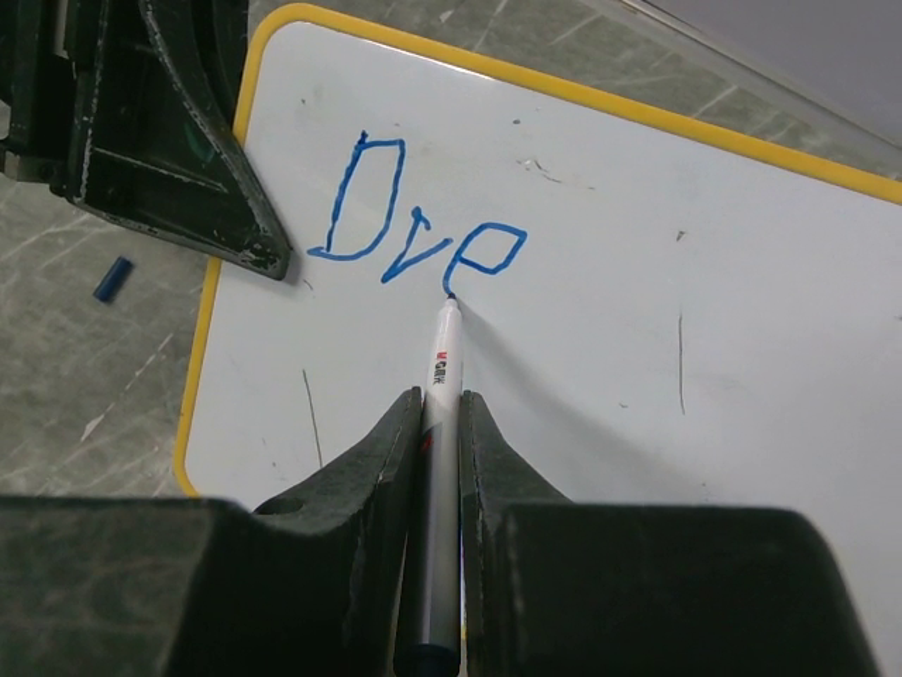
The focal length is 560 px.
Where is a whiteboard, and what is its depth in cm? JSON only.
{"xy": [684, 337], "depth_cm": 17.9}
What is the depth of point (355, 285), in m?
0.203
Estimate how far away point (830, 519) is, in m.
0.178
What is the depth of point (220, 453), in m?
0.232
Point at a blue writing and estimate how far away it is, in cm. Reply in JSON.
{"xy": [481, 229], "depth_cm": 18.8}
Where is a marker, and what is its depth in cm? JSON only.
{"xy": [427, 641], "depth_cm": 7.7}
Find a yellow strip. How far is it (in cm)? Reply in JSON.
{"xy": [650, 116], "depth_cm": 16.9}
